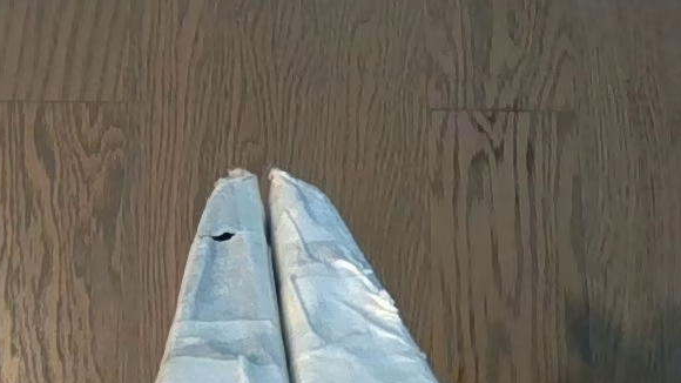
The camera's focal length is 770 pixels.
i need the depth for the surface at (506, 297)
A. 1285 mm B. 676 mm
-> B
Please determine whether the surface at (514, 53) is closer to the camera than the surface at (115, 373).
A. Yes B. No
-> B
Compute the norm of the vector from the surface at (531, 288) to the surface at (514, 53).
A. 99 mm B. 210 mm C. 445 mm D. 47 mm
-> B
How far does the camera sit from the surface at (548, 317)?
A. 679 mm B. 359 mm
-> A
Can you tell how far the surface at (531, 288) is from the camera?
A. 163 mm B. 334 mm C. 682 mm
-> C
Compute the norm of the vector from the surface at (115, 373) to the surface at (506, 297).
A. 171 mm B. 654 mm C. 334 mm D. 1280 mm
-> C
